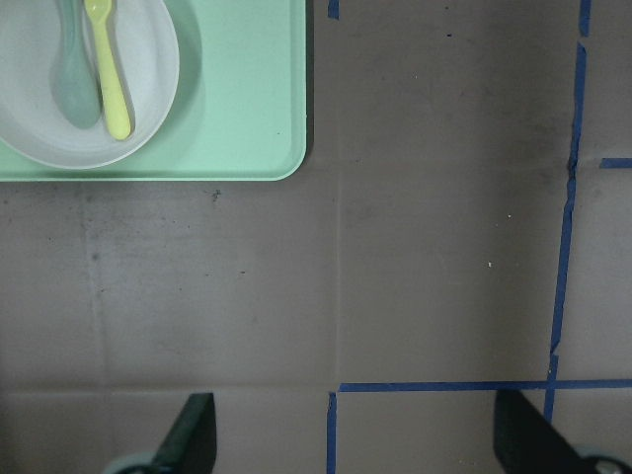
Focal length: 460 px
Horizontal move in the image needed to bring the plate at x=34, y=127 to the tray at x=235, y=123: right.
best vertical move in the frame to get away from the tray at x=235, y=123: down
